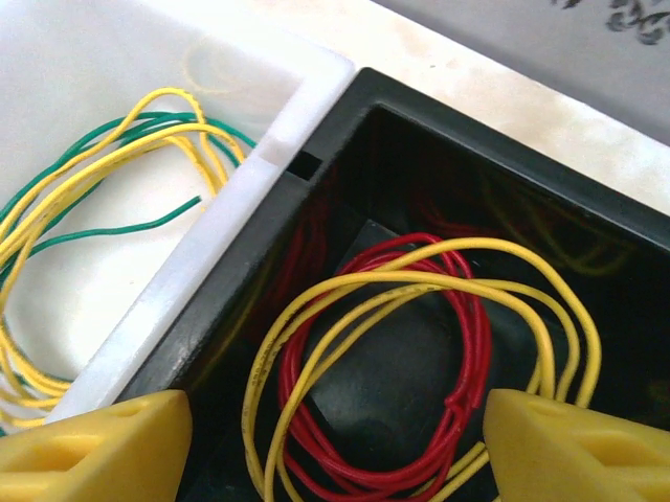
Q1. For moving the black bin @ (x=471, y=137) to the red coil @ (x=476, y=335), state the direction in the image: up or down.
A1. Down.

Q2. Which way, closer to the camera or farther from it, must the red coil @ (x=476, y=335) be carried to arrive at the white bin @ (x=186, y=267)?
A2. Closer.

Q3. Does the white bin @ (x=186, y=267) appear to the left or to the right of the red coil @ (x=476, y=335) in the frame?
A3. Left.

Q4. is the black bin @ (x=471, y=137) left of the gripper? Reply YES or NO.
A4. NO.

